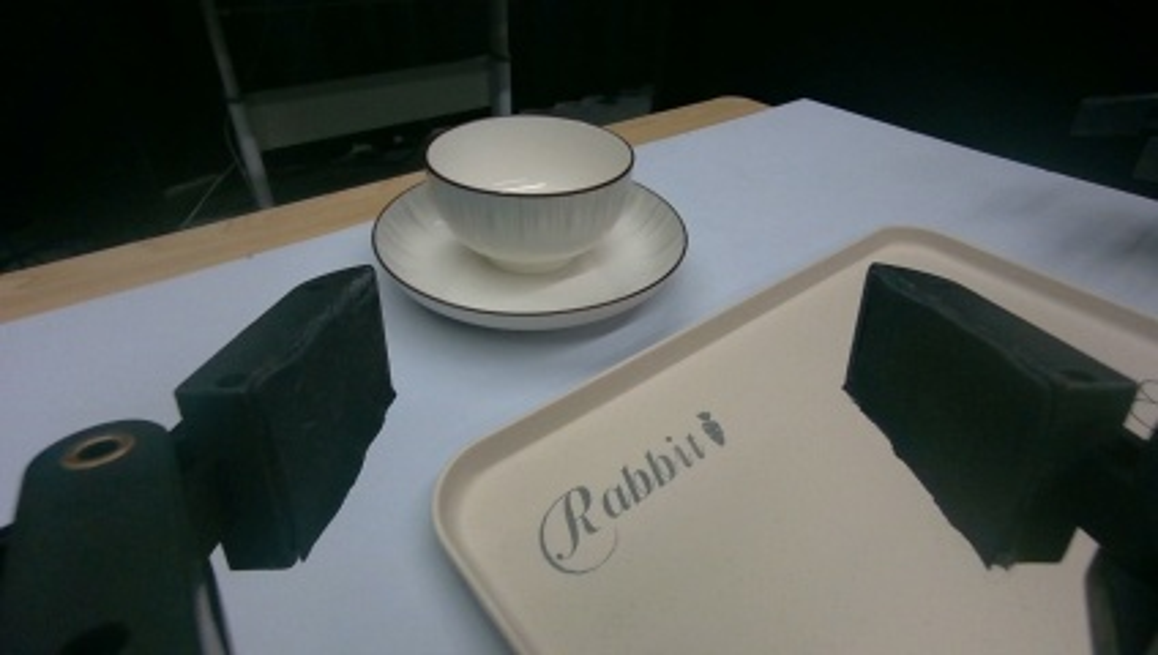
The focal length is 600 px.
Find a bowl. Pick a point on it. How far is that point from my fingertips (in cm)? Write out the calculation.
Where the fingertips would meet: at (605, 302), depth ≈ 10.8 cm
Bowl: at (528, 173), depth ≈ 38.6 cm
Ahead = object depth − fingertip depth = 38.6 − 10.8 = 27.8 cm
Right of the fingertips ≈ -3.8 cm
Down from the fingertips ≈ -9.6 cm
Total distance = √(ahead² + right² + down²) = √(27.8² + (-3.8)² + (-9.6)²) = 29.7 cm
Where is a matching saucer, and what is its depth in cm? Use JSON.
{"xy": [615, 279], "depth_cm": 35.2}
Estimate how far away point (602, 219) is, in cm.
31.4
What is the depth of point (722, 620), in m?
0.197
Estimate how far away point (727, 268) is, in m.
0.379
